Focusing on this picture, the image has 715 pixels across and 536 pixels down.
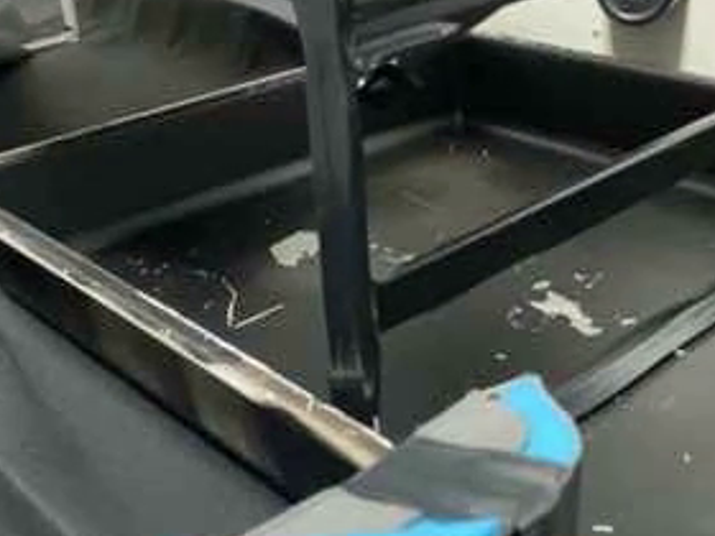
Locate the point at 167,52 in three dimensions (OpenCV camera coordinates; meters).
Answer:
(-0.125, -0.142, 0.759)

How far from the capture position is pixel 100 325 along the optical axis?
0.36 metres

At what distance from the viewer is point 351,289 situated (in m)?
0.26

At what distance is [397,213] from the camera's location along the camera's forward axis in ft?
1.62

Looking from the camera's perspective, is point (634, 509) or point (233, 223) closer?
point (634, 509)

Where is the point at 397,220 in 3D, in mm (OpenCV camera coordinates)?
(17, -20, 486)

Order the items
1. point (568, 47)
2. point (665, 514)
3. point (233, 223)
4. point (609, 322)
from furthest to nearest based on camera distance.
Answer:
1. point (568, 47)
2. point (233, 223)
3. point (609, 322)
4. point (665, 514)

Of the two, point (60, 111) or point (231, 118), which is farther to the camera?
point (60, 111)

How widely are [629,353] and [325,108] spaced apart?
0.17 meters

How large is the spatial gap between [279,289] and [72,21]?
47.9 cm

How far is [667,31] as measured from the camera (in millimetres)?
575

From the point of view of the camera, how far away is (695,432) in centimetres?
33.2

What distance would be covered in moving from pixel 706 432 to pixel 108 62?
0.53 meters

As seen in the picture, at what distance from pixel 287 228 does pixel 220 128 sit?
59 mm

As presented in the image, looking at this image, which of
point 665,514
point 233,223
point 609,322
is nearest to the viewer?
point 665,514

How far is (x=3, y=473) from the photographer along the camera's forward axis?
28.9 cm

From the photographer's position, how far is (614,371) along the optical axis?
35.5cm

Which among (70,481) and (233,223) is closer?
(70,481)

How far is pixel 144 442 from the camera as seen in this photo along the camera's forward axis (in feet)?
1.14

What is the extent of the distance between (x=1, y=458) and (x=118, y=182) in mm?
204

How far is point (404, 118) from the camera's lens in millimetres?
576

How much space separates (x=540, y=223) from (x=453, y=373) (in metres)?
0.08

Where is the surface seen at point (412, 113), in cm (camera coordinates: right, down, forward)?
(2.8, -7.8, 57.9)
